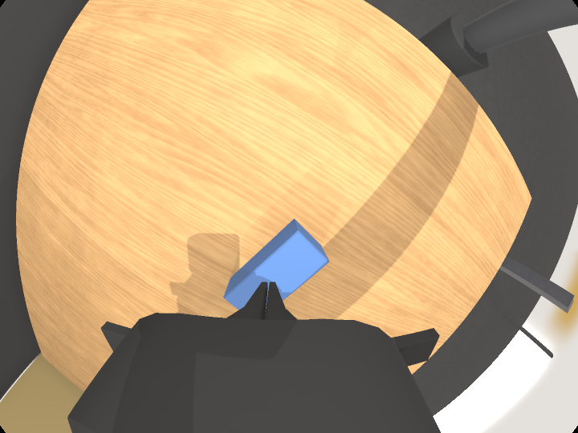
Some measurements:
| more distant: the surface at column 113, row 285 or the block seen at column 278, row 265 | surface at column 113, row 285 |
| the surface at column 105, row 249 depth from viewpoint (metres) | 0.223 |
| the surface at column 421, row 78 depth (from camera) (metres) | 0.194 |
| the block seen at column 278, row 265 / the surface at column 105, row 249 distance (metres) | 0.238 |
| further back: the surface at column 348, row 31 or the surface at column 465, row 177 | surface at column 465, row 177 |
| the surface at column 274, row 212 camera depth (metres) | 0.224 |
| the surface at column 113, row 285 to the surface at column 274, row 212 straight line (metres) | 0.257 |
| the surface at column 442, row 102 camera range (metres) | 0.201 |
